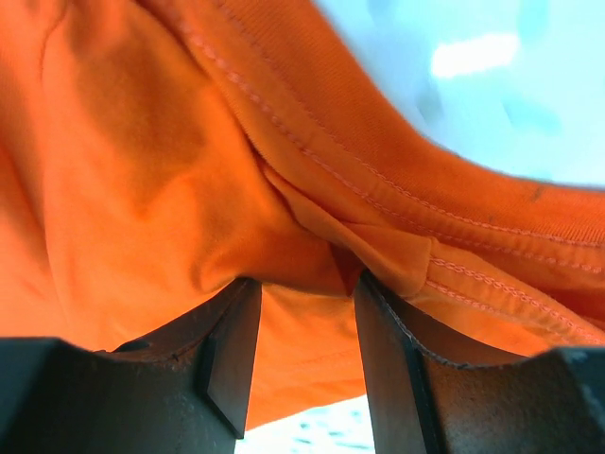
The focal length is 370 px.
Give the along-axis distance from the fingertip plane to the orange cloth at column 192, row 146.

1.6cm

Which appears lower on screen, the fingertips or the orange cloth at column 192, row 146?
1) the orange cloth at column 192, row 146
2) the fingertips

2)

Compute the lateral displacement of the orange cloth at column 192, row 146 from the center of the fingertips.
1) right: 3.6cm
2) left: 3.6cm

2)

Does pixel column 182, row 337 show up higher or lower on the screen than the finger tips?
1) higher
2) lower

2)

